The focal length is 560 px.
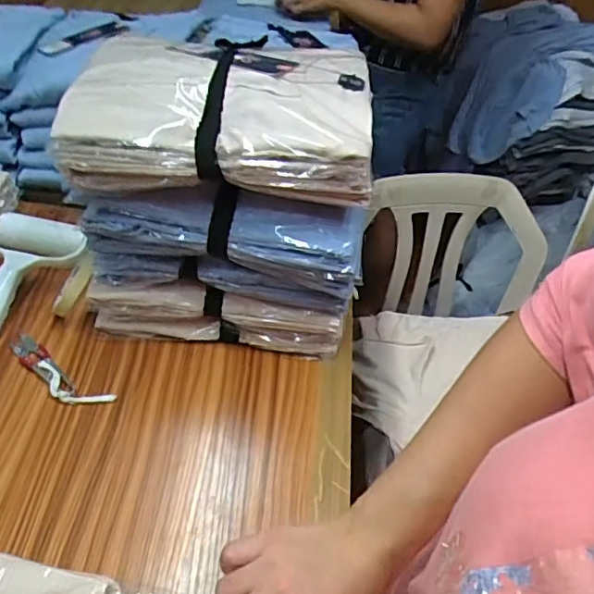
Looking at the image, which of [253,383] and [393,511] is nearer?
[393,511]

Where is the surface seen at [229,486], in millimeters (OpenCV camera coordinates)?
(-60, 170, 504)

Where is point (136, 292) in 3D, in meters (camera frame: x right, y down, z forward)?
(-0.160, -0.004, 0.561)

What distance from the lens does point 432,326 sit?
999mm

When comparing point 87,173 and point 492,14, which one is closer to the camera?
point 87,173

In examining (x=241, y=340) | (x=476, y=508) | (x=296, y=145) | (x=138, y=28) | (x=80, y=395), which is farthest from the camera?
(x=138, y=28)

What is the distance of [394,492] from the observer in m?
0.377

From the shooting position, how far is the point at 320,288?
0.526 metres

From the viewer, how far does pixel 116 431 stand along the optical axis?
1.728 ft

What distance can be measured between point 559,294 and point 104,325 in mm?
433

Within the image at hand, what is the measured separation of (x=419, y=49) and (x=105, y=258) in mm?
837

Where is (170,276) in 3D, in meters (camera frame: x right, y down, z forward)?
(-0.125, -0.021, 0.555)

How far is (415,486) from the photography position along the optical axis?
0.375 m

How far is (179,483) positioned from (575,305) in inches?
14.00

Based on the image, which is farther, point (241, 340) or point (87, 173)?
point (241, 340)

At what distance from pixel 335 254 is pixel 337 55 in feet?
0.679

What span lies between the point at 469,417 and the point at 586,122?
1.465 m

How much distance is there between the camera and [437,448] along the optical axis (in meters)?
0.382

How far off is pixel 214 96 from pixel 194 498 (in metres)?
0.346

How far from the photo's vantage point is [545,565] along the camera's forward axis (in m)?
0.201

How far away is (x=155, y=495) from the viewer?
489 millimetres

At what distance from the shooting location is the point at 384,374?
903 mm

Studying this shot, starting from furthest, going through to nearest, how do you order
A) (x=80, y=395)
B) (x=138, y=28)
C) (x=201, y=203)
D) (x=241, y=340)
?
1. (x=138, y=28)
2. (x=241, y=340)
3. (x=80, y=395)
4. (x=201, y=203)
